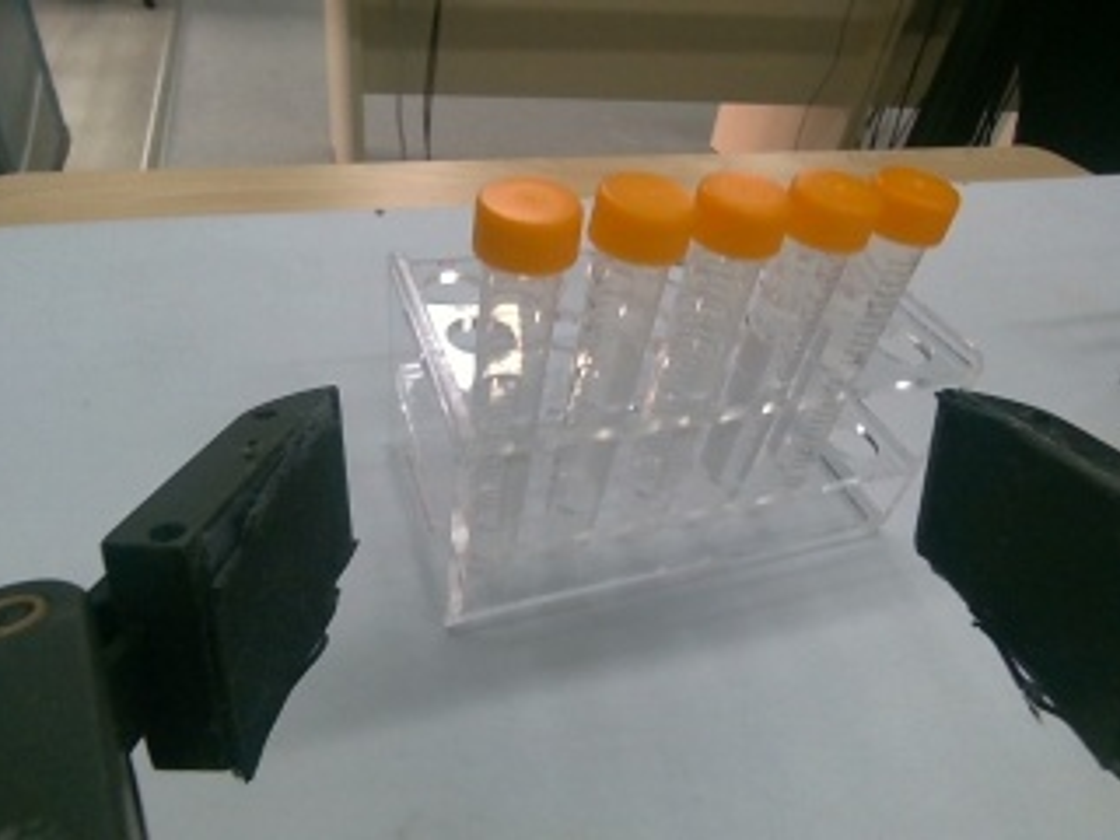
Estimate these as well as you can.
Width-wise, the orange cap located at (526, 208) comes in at 2.0 centimetres.
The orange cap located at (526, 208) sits 14.3 centimetres from the camera.
